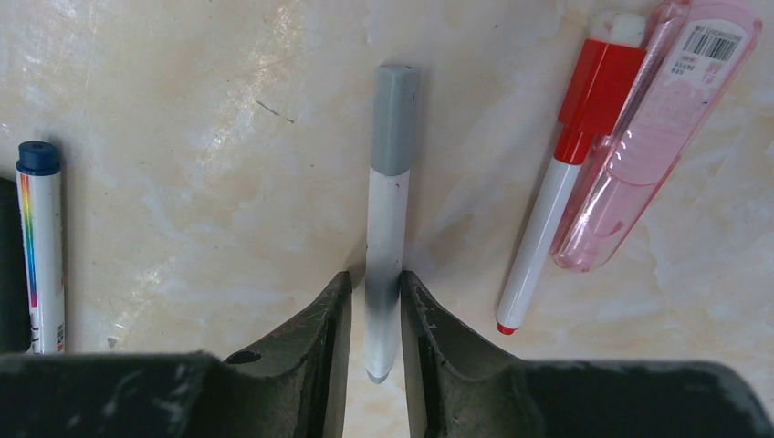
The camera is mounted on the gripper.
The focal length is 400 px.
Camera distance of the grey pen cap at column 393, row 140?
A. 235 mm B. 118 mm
B
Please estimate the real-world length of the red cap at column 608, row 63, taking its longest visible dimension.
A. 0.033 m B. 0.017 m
A
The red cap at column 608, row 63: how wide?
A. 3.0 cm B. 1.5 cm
B
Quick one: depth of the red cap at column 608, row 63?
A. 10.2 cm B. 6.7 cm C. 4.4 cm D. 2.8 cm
A
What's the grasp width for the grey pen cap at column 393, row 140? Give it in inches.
0.5 in
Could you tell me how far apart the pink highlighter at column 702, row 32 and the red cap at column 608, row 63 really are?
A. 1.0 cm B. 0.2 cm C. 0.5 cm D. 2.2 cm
D
